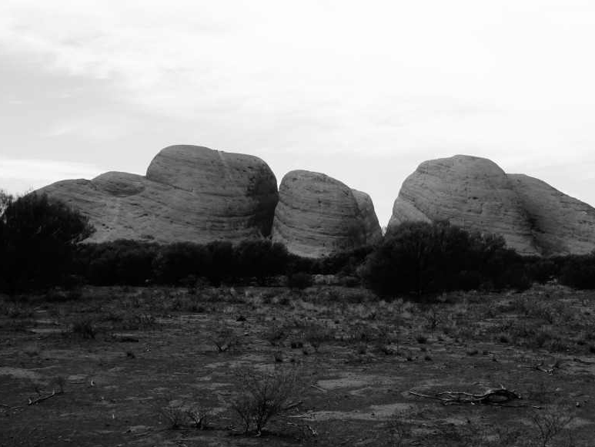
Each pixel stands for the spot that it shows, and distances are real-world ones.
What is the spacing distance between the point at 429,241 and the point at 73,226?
46.5ft

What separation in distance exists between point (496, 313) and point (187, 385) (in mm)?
12823

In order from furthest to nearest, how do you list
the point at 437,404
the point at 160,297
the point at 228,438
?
the point at 160,297 > the point at 437,404 > the point at 228,438

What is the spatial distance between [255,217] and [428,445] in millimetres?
59755

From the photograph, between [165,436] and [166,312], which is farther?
[166,312]

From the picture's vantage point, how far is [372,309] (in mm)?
19616

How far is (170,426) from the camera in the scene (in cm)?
639

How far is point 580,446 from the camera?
228 inches

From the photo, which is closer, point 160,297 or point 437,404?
point 437,404

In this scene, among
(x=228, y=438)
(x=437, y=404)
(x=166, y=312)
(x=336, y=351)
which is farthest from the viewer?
(x=166, y=312)

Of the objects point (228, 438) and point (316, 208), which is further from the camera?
point (316, 208)

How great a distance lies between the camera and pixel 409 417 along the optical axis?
6948mm

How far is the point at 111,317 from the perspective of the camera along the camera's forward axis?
15.4 metres

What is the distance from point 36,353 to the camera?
10.6 m

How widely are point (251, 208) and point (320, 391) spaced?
57029 mm

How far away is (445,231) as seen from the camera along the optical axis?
84.7 ft

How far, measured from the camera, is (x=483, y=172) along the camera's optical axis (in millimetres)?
65745

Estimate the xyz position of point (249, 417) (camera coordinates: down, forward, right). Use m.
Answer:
(2.08, 6.53, -0.51)

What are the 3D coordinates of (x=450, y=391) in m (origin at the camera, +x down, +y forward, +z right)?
(2.29, 8.25, 2.09)

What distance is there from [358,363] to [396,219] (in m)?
58.1

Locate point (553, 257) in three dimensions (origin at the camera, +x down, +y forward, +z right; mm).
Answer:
(2567, 45229, 19152)

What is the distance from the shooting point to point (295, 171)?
228 ft

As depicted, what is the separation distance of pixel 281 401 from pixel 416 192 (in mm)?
61876
